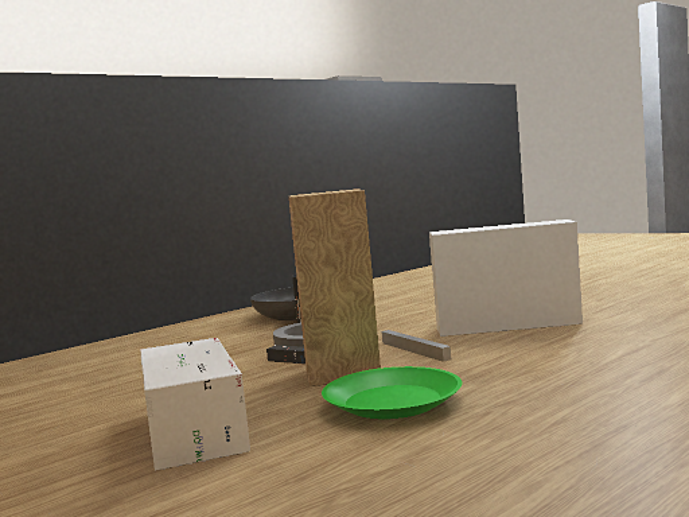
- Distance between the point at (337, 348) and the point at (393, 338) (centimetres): 15
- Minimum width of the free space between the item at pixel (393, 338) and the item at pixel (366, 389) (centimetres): 8
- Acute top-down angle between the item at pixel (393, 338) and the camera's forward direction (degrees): 28
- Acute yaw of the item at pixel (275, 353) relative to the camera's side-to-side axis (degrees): 32
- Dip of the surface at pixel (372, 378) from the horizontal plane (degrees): 36
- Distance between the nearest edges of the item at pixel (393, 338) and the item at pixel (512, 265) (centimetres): 6
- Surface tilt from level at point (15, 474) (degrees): 0
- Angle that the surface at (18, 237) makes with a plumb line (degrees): 0
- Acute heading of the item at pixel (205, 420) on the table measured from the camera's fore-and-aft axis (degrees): 17
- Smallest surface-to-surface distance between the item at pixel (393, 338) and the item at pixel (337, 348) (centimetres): 6
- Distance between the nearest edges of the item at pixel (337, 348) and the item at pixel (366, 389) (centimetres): 2
